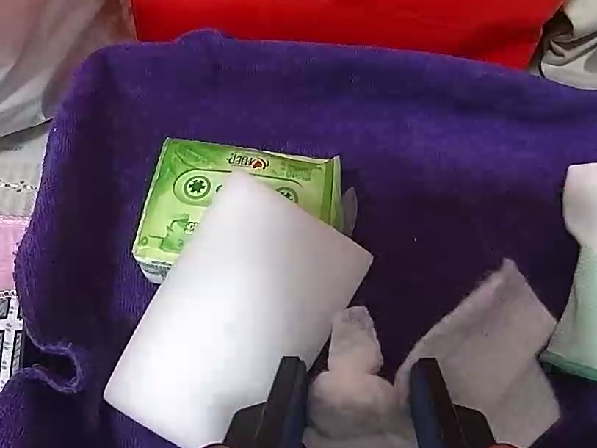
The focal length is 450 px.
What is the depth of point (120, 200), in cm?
16.7
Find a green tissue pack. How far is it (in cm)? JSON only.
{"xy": [191, 172], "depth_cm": 15.7}
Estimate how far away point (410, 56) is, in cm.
20.7
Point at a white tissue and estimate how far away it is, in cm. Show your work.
Position in the image: (256, 288)
Edge pixels: (164, 280), (285, 356)
Apparent span = sqrt((285 - 164)^2 + (356 - 280)^2) = 143 px
True span: about 4.0 cm
Depth = focal length * true span / apparent span = 450 * 4.0 / 143 = 12.6 cm
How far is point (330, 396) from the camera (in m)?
0.128
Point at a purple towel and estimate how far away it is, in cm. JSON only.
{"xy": [457, 156], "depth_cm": 22.7}
